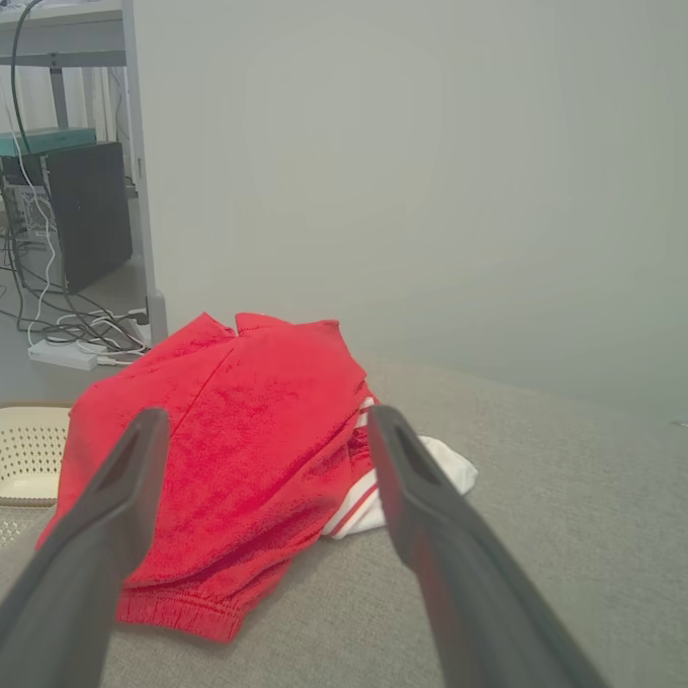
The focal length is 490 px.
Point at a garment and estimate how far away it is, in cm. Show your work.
Pixel: (260, 391)
Endpoints: (116, 377), (313, 542)
Size in pixels = √((313 - 116)² + (542 - 377)²) = 257 px
Actual size ≈ 15.6 cm
Depth = focal length · actual size / size in pixels = 490 · 15.6 / 257 = 29.7 cm
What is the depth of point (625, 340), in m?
0.660
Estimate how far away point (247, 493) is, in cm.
27.6
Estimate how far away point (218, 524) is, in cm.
26.3
